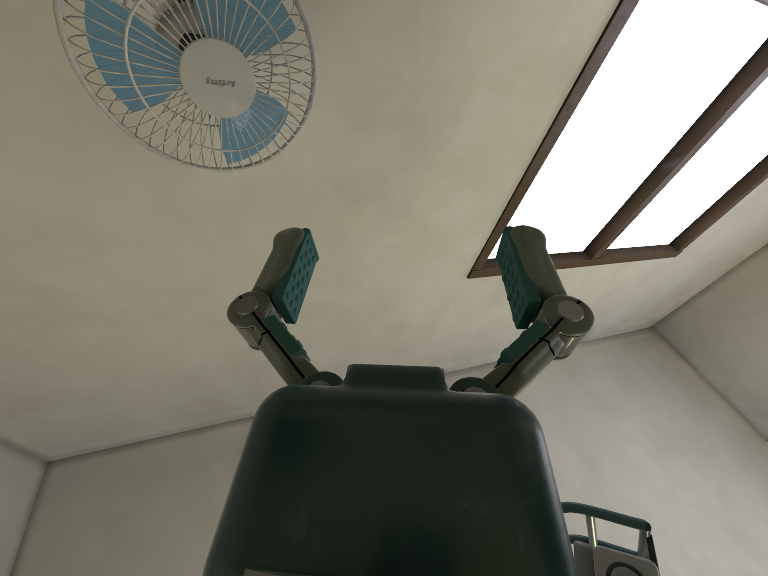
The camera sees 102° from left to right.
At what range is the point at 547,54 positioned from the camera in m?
0.744

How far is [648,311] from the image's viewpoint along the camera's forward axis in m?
2.560

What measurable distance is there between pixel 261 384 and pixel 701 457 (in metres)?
2.919

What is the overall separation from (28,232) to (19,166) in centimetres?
16.8

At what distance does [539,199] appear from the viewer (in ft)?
3.947

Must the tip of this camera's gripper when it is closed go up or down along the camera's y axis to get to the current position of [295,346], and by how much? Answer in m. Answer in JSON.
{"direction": "down", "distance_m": 0.034}

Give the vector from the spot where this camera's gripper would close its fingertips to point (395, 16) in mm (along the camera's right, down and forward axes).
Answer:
(14, -511, 482)

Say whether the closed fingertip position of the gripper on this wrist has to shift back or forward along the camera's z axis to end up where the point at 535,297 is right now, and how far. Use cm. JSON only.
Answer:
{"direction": "back", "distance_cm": 3.1}

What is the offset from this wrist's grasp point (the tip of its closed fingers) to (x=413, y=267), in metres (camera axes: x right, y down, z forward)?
(0.106, -0.061, 1.072)

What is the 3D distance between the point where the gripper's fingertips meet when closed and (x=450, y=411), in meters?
0.074

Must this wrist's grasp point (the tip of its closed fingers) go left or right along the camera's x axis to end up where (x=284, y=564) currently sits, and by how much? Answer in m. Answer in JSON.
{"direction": "left", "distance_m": 0.022}

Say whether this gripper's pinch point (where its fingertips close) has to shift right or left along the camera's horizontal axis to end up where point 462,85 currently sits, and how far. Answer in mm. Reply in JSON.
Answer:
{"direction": "right", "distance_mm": 180}

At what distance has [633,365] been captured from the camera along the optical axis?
2568mm

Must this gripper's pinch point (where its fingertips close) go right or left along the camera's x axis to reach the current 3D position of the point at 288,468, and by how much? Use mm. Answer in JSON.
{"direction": "left", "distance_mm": 24}

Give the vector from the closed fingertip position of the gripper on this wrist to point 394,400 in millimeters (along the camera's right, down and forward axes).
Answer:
(-6, 40, -59)

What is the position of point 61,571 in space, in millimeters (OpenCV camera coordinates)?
(-1271, 1117, 1216)

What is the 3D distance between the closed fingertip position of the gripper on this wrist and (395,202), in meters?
0.850

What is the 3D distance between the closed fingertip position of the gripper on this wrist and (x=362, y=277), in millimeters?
1028

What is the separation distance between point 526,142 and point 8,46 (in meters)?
1.101

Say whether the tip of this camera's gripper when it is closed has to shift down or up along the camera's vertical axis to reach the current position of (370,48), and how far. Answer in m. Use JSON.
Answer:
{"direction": "up", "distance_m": 0.469}
